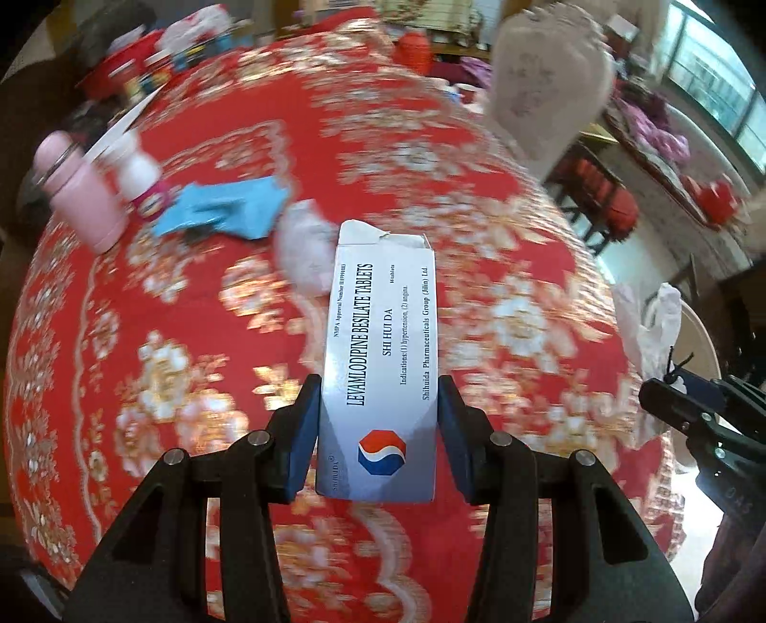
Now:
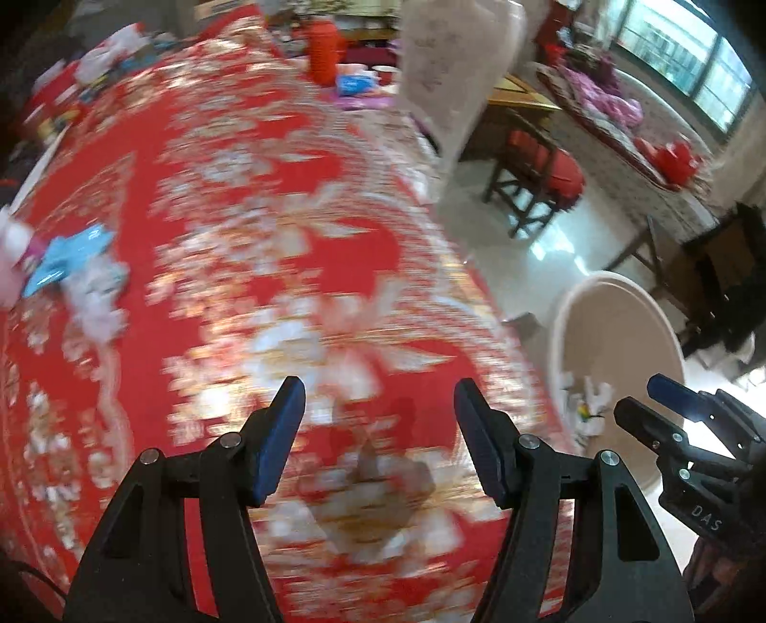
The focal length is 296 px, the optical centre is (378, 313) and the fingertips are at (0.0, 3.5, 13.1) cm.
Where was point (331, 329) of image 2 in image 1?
[546, 307]
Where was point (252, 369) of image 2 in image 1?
[496, 330]
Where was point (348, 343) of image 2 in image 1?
[557, 317]
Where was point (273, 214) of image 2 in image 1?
[481, 211]
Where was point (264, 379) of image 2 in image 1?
[506, 338]
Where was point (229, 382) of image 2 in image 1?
[479, 338]
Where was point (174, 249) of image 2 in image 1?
[392, 220]
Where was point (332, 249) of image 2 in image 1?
[534, 250]
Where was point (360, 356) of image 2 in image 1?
[565, 327]
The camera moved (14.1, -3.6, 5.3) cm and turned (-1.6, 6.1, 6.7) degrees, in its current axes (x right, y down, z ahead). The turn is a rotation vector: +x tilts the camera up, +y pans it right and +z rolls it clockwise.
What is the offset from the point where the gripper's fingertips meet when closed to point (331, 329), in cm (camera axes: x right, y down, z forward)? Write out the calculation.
In image 1: (546, 307)
Lens distortion: too large to triangulate
Estimated depth ≈ 17.6 cm
Right of the camera = (x − centre x) × depth / focal length = (331 − 378) × 17.6 / 296 = -2.8 cm
Down from the camera = (y − centre y) × depth / focal length = (329 − 313) × 17.6 / 296 = 1.0 cm
From the fingertips = (right, down, depth) − fingertips = (-2.8, 1.0, 17.6) − (0.0, 3.5, 13.1) = (-2.8, -2.5, 4.5) cm
Would the fingertips close on that exact spot? no
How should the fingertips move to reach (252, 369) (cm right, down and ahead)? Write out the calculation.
In image 1: (496, 330)
Lens distortion: too large to triangulate
Estimated depth ≈ 16.2 cm
Right of the camera ≈ -7.5 cm
Down from the camera ≈ 3.3 cm
From the fingertips = (right, down, depth) − fingertips = (-7.5, 3.3, 16.2) − (0.0, 3.5, 13.1) = (-7.5, -0.2, 3.1) cm
Would the fingertips close on that exact spot? no
